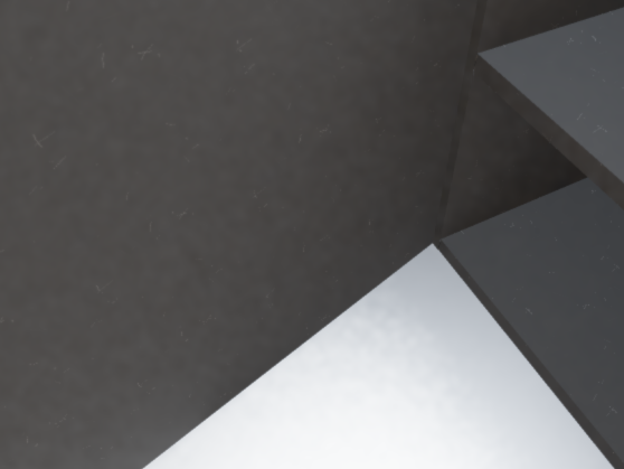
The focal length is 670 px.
For the point at (x=597, y=309) and the point at (x=280, y=225), whose distance to the camera is larger? Use a full sentence.
Depth comparison of the point at (x=597, y=309) and the point at (x=280, y=225): the farther is the point at (x=597, y=309).
Taking depth into account, what's the distance between the point at (x=558, y=228) and the point at (x=280, y=225)? Use a full sentence.
Measured in 3D, the distance from the point at (x=558, y=228) to the point at (x=280, y=225) is 11.8 inches.
What distance separates the point at (x=481, y=166) from the camera? Use a full sentence.
Relative to the camera, the point at (x=481, y=166) sits at a depth of 21.1 inches.
Please verify whether the lens is less than 9 inches from the point at (x=291, y=317).
no
Tell which is farther away: the point at (x=558, y=228) or the point at (x=159, y=457). Use a full sentence.
Comparing the point at (x=558, y=228) with the point at (x=159, y=457), the object at greater depth is the point at (x=558, y=228).
Looking at this photo, what's the depth of the point at (x=573, y=391)? Use a full sentence.
Looking through the camera, the point at (x=573, y=391) is about 19.3 inches away.
Find the real distance, not the image one, between the point at (x=291, y=317) and the point at (x=573, y=391). Use a full sentence.
The straight-line distance between the point at (x=291, y=317) and the point at (x=573, y=391) is 8.4 inches.
